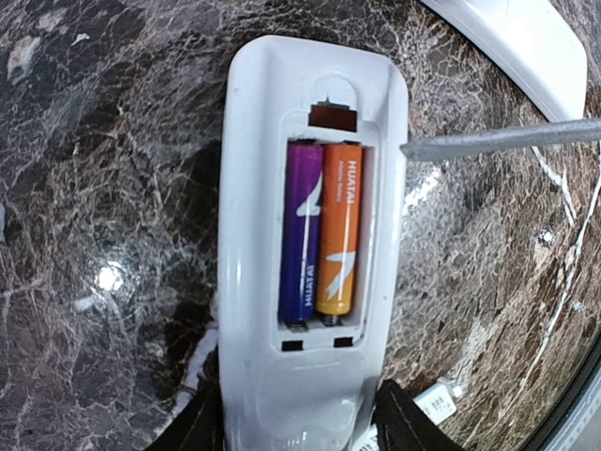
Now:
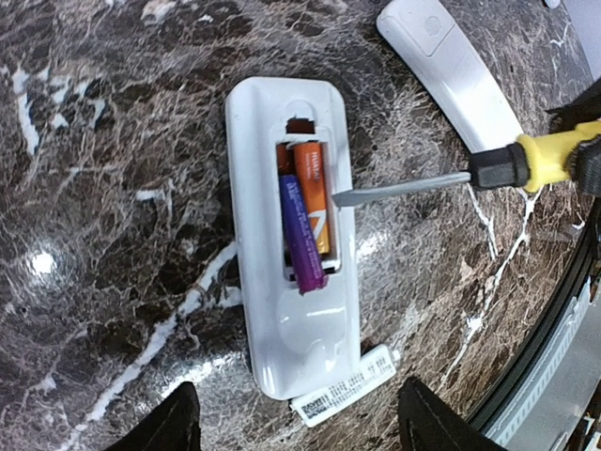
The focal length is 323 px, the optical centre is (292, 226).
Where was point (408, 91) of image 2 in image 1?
[416, 27]
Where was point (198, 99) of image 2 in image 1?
[100, 157]
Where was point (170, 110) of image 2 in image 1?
[72, 187]
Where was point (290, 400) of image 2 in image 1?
out of view
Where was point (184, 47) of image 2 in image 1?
[63, 92]
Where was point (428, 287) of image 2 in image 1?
[495, 295]
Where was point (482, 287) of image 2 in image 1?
[562, 265]
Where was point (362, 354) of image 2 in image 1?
[415, 396]
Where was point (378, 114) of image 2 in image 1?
hidden
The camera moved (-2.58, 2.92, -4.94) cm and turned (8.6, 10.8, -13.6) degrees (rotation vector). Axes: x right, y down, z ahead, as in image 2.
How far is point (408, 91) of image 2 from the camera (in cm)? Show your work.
Match in image 1: (416, 27)
Lens distortion: too large to triangulate
Depth by eye ~ 16.2 cm
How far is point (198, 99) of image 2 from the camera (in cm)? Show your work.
Match in image 1: (100, 157)
Lens distortion: too large to triangulate
Depth by eye ~ 12.0 cm
